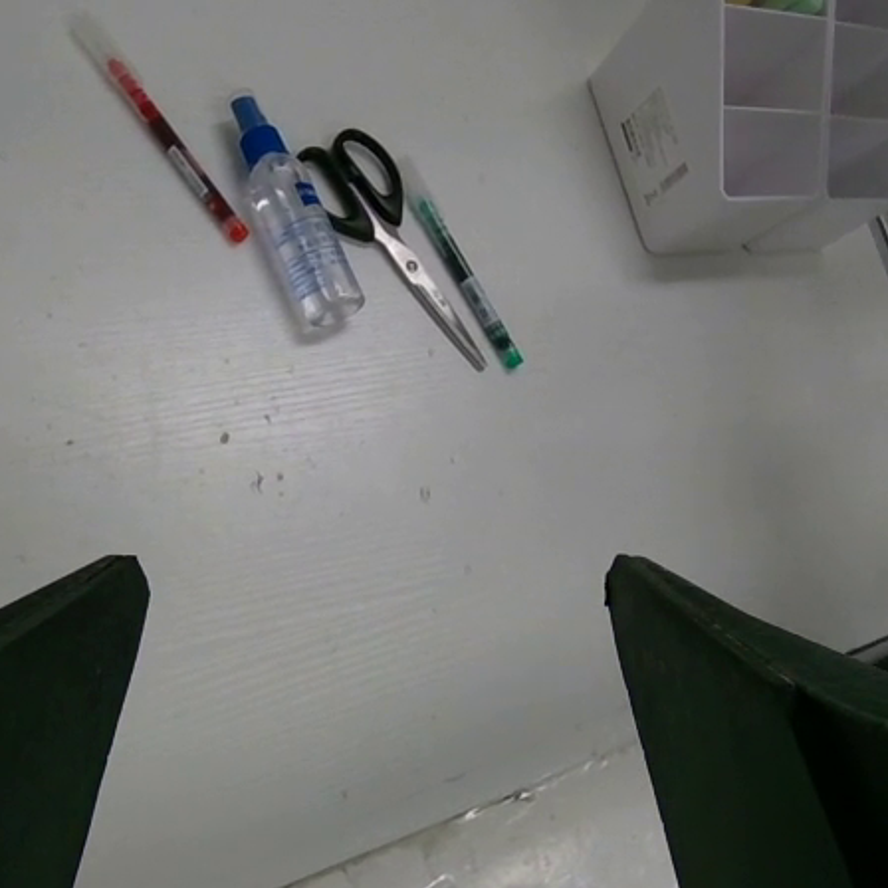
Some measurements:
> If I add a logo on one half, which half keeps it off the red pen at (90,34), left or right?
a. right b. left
a.
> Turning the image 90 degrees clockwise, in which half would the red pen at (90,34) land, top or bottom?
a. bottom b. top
b.
